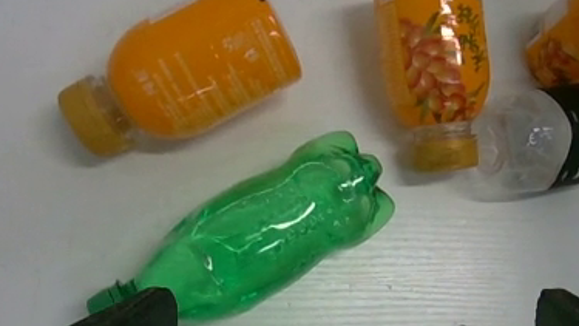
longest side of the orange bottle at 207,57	11 cm
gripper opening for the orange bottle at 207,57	6 cm
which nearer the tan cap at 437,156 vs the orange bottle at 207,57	The orange bottle
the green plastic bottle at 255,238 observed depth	30 cm
